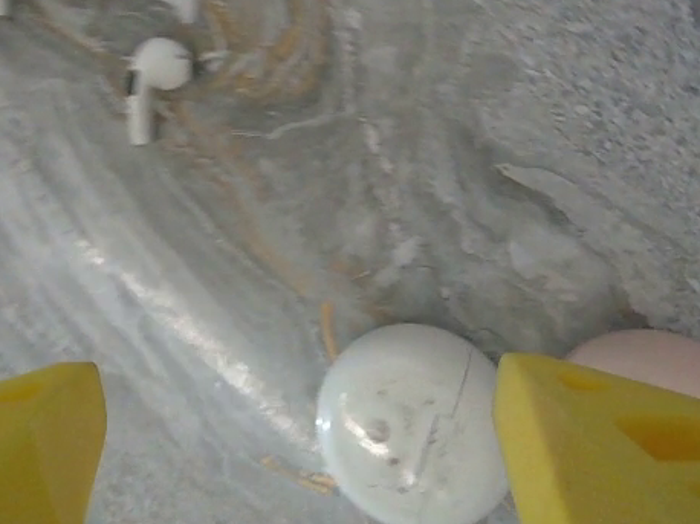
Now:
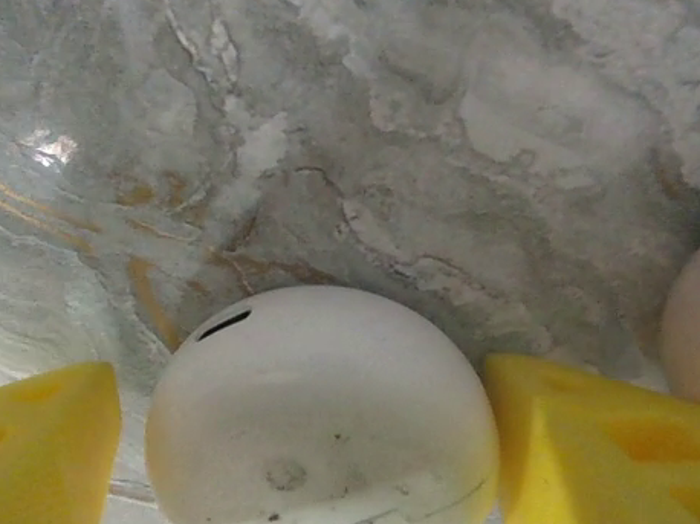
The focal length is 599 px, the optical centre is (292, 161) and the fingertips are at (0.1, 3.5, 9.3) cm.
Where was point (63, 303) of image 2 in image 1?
[279, 322]
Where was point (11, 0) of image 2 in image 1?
[302, 163]
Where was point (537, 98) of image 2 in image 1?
[547, 248]
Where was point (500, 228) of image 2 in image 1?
[526, 318]
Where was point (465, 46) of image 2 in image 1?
[512, 216]
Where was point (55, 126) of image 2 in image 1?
[306, 224]
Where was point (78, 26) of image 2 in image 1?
[329, 179]
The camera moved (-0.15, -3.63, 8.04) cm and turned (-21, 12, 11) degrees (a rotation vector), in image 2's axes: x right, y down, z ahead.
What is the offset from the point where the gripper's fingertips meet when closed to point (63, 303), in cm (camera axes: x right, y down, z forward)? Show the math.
Same point in image 1: (279, 322)
Lens distortion: small
Without the rotation = (279, 322) rotated by (21, -12, -11) degrees = (163, 112)
Shift in y = 112 − 303 = -191 px
Pixels from centre = 112 − 161 = -49 px
Depth = (focal length × move down − pixels from centre × move ahead) ÷ shift = (599 × (-3.63) − (-49) × 8.04) ÷ (-191) = (-2174.37 − (-393.96)) ÷ (-191) = -1780.41 ÷ (-191) = 9.3 cm
Right of the camera = (x − centre x) × depth ÷ focal length = (63 − 292) × 9.3 ÷ 599 = -3.6 cm
Down from the camera = (y − centre y) × depth ÷ focal length = (303 − 161) × 9.3 ÷ 599 = 2.2 cm
Offset = (right, down, depth) − fingertips = (-3.6, 2.2, 9.3) − (0.1, 3.5, 9.3) = (-3.7, -1.3, 0.0) cm
Would closing now pinch that exact spot? maybe
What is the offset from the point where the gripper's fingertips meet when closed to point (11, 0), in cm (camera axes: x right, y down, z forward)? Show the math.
Same point in image 1: (302, 163)
Lens distortion: small
Without the rotation = (302, 163) rotated by (21, -12, -11) degrees = (148, -58)
Shift in x = 148 − 11 = 137 px
Pixels from centre = 148 − 292 = -144 px
Depth = (focal length × move right − pixels from centre × move ahead) ÷ shift = (599 × (-0.15) − (-144) × 8.04) ÷ 137 = (-89.85 − (-1157.76)) ÷ 137 = 1067.91 ÷ 137 = 7.8 cm
Right of the camera = (x − centre x) × depth ÷ focal length = (11 − 292) × 7.8 ÷ 599 = -3.7 cm
Down from the camera = (y − centre y) × depth ÷ focal length = (0 − 161) × 7.8 ÷ 599 = -2.1 cm
Offset = (right, down, depth) − fingertips = (-3.7, -2.1, 7.8) − (0.1, 3.5, 9.3) = (-3.8, -5.6, -1.5) cm
Would closing now pinch that exact spot? no
